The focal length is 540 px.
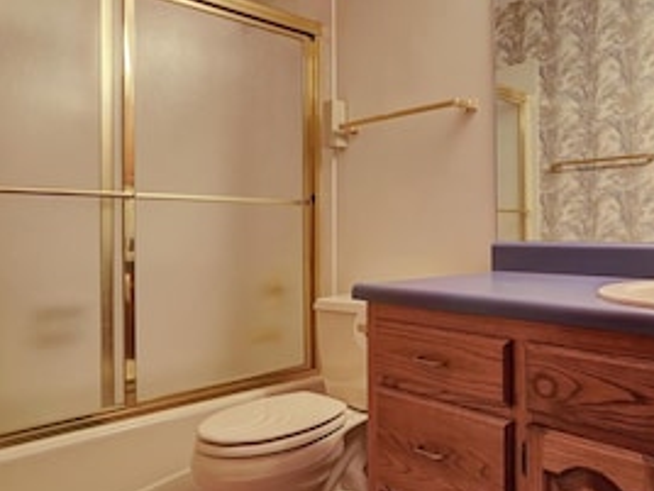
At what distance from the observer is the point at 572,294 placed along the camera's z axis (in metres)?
0.97

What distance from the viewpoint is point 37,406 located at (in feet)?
6.95

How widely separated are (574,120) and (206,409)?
163cm

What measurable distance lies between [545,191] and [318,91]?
1252 millimetres

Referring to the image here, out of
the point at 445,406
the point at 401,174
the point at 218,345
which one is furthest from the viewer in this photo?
the point at 218,345

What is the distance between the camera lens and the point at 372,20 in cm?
211

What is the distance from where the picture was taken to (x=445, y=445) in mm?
1068

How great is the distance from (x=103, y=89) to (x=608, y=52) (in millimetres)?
1680

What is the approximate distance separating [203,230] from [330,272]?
50 centimetres

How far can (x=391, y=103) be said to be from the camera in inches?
79.9

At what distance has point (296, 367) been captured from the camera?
8.08ft

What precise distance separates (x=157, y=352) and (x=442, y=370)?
1.42 metres

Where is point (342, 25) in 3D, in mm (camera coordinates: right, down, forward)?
(103, -883, 2265)

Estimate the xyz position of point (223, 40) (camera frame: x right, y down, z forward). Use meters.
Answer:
(-0.34, -0.80, 2.35)

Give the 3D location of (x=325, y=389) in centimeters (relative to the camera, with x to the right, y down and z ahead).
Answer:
(4, 58, 230)

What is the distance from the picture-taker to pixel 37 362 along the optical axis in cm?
213

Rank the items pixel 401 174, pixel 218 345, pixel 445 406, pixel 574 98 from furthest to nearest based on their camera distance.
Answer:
pixel 218 345 → pixel 401 174 → pixel 574 98 → pixel 445 406

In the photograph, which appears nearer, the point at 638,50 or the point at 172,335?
the point at 638,50

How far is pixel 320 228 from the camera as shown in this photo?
2421 mm

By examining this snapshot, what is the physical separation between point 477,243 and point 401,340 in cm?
64

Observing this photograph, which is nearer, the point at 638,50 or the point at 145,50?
the point at 638,50

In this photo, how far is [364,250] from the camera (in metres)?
2.19
